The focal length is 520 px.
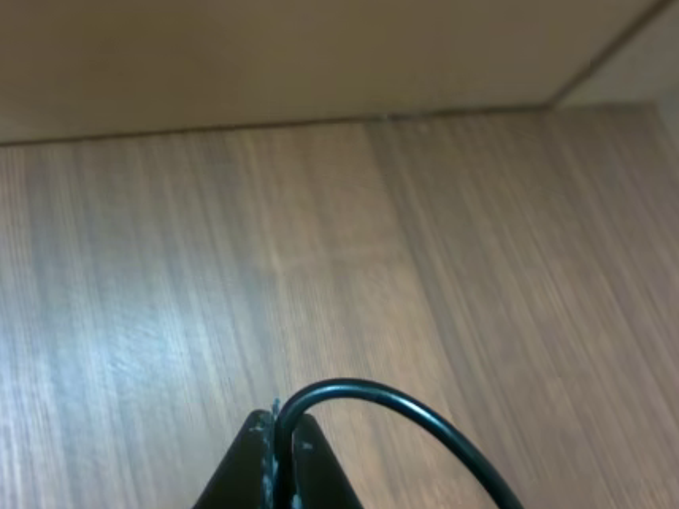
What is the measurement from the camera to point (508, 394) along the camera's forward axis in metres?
0.33

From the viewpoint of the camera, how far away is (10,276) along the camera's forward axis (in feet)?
0.85

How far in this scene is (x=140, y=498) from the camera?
245 mm

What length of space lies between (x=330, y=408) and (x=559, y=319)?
0.18 m

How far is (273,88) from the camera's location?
0.31 m

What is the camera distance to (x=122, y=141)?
0.31 m

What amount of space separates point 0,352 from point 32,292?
35 millimetres

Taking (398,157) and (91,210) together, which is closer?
(91,210)

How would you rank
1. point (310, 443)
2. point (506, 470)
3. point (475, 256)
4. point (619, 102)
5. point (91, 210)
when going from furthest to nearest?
point (619, 102)
point (475, 256)
point (506, 470)
point (91, 210)
point (310, 443)

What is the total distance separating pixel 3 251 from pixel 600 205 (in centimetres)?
41.8

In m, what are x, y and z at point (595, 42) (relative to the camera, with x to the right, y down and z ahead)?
(0.174, -0.145, 0.369)

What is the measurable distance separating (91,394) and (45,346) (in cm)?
3.5

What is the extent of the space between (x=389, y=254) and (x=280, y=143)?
10.4 cm

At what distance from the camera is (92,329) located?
0.867 feet

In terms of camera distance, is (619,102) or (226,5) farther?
(619,102)

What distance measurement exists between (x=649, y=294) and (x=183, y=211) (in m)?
0.34

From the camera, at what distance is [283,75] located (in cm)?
30.6

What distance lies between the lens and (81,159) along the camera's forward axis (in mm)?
296

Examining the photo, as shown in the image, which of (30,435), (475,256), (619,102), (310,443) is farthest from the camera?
(619,102)

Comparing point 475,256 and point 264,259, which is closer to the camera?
point 264,259

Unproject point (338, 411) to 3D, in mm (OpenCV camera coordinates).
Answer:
(-1, 89, 293)

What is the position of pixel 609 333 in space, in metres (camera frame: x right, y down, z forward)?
(0.188, 0.056, 0.378)

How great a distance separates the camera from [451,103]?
39.0 centimetres
